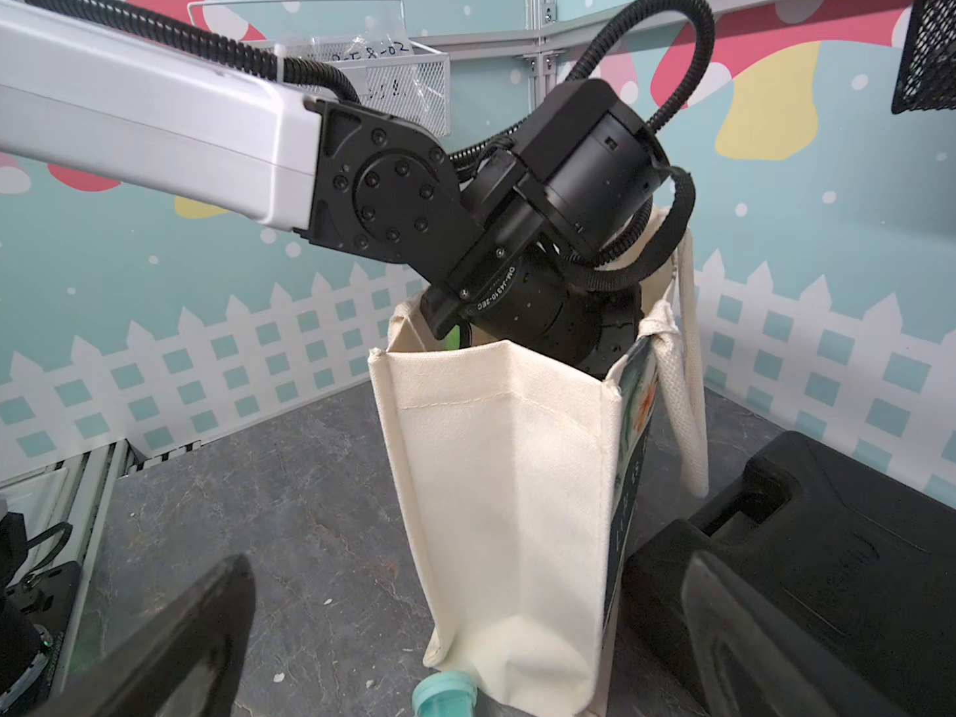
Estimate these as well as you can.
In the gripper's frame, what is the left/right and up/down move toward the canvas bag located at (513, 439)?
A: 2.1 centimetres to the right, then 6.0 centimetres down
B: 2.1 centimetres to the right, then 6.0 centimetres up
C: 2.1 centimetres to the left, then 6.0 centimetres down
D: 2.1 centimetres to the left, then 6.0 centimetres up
A: 2.1 centimetres to the right, then 6.0 centimetres down
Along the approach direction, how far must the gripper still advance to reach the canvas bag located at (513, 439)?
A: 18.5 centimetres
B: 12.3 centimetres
B: 12.3 centimetres
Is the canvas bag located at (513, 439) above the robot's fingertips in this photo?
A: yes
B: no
A: yes
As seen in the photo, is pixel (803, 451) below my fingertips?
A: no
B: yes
A: no
